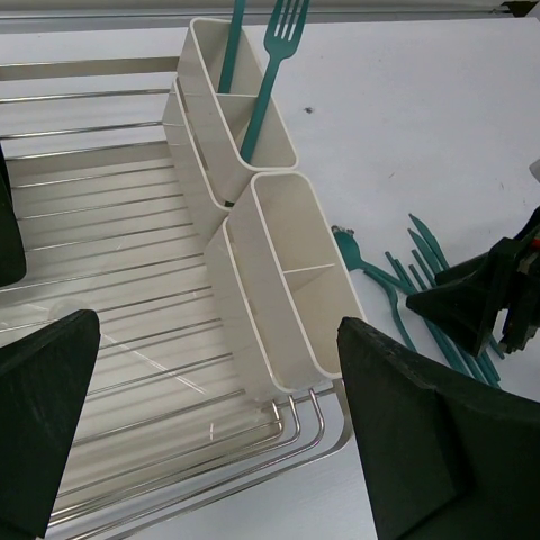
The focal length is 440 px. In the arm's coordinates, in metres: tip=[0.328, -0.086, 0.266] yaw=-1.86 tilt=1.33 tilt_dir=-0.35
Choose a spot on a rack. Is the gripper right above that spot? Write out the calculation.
Rack: pixel (172, 439)
Where the gripper would land: (156, 414)
Error right in the image: about 0.014 m
Error up in the image: about -0.019 m
Image right, in the arm's axes = (cos(yaw), sin(yaw)) = (cos(-1.86), sin(-1.86)) = (-0.285, -0.958)
Image up, in the arm's axes = (-sin(yaw), cos(yaw)) = (0.958, -0.285)
Move = error right * image right + error up * image up = 0.014 * (-0.285, -0.958) + (-0.019) * (0.958, -0.285) = (-0.022, -0.008) m
Target = tip + move = (0.328, -0.086) + (-0.022, -0.008) = (0.306, -0.094) m
Length of the move = sqrt((-0.022)^2 + (-0.008)^2) = 0.023 m
Lined up (within 0.02 m)? 0.023 >= 0.02, so no
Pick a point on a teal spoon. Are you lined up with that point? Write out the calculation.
Teal spoon: pixel (227, 73)
Where the gripper would land: (156, 414)
Error right in the image: about 0.020 m
Error up in the image: about 0.226 m
Image right, in the arm's axes = (cos(yaw), sin(yaw)) = (cos(-1.86), sin(-1.86)) = (-0.285, -0.958)
Image up, in the arm's axes = (-sin(yaw), cos(yaw)) = (0.958, -0.285)
Move = error right * image right + error up * image up = 0.020 * (-0.285, -0.958) + 0.226 * (0.958, -0.285) = (0.211, -0.084) m
Target = tip + move = (0.328, -0.086) + (0.211, -0.084) = (0.539, -0.170) m
Length of the move = sqrt(0.211^2 + (-0.084)^2) = 0.227 m
Lined up (within 0.02 m)? 0.227 >= 0.02, so no
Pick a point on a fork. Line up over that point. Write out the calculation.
Fork: pixel (285, 28)
Where the gripper would land: (156, 414)
Error right in the image: about 0.047 m
Error up in the image: about 0.216 m
Image right, in the arm's axes = (cos(yaw), sin(yaw)) = (cos(-1.86), sin(-1.86)) = (-0.285, -0.958)
Image up, in the arm's axes = (-sin(yaw), cos(yaw)) = (0.958, -0.285)
Move = error right * image right + error up * image up = 0.047 * (-0.285, -0.958) + 0.216 * (0.958, -0.285) = (0.194, -0.107) m
Target = tip + move = (0.328, -0.086) + (0.194, -0.107) = (0.522, -0.193) m
Length of the move = sqrt(0.194^2 + (-0.107)^2) = 0.222 m
Lined up already (within 0.02 m)? 0.222 >= 0.02, so no
